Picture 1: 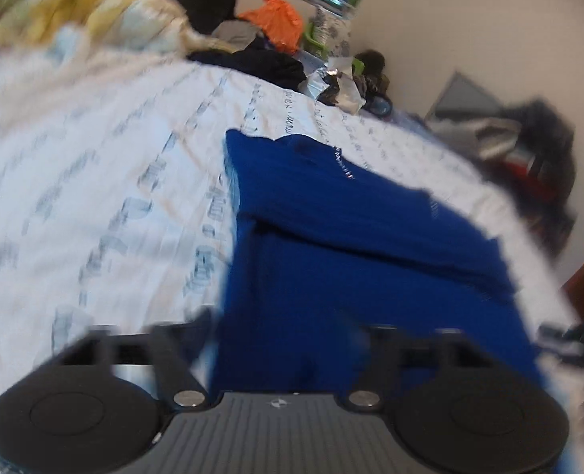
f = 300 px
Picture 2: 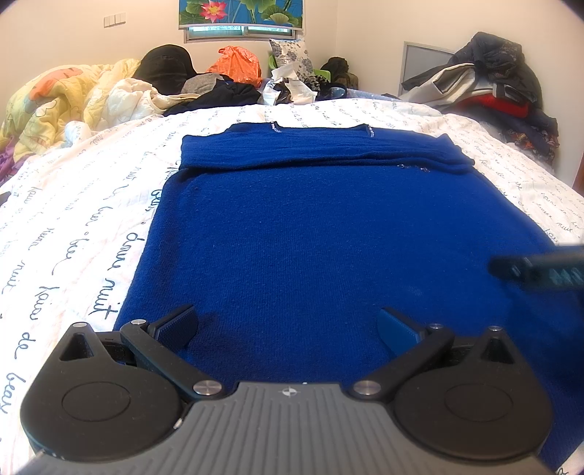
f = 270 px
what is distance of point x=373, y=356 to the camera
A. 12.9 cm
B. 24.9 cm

A

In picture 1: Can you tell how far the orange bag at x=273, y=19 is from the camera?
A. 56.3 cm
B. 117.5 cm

B

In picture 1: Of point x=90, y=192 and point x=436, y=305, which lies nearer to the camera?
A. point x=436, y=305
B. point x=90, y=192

B

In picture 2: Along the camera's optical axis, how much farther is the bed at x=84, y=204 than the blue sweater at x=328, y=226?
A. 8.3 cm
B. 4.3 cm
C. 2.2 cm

B

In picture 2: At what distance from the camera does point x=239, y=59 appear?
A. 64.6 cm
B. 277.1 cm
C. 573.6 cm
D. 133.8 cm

D

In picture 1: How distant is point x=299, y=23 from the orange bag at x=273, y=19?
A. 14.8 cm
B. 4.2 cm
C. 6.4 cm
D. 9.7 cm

A

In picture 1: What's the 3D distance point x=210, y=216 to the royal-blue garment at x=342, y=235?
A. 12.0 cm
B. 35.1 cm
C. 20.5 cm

A

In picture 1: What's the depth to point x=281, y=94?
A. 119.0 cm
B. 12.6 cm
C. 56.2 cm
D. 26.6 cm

C

